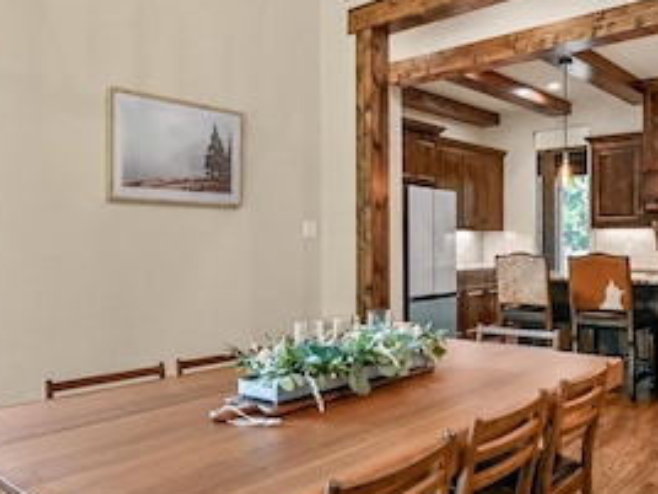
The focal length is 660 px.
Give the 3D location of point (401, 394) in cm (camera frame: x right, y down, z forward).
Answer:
(22, 45, 203)

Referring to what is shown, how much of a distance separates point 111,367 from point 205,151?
4.40 feet

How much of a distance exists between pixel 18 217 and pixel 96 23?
1.09m

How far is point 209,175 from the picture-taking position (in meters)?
3.93

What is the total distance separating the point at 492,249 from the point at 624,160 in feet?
6.10

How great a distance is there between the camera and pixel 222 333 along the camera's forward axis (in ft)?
13.2

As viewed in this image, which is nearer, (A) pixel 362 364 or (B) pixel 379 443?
(B) pixel 379 443

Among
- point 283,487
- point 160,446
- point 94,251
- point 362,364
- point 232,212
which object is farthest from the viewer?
point 232,212

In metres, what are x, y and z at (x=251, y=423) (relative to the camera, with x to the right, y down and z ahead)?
(-0.20, 0.46, 1.71)

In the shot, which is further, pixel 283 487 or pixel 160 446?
pixel 160 446

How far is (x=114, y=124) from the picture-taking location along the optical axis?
3441 millimetres

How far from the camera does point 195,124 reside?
3830mm

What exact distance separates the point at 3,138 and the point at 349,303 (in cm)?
239

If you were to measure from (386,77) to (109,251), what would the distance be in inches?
87.1

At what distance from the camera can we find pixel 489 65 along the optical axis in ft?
14.5

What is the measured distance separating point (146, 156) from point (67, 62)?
62 centimetres

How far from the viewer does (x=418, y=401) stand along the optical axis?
6.37ft

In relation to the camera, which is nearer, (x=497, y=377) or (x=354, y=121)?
(x=497, y=377)

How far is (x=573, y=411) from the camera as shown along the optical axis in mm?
2014

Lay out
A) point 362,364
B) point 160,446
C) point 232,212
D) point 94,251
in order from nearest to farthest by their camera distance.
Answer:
1. point 160,446
2. point 362,364
3. point 94,251
4. point 232,212

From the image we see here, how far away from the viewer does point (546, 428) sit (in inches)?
74.8

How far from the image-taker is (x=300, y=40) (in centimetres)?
452

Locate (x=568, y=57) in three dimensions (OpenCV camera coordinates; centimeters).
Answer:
(174, -139, 486)
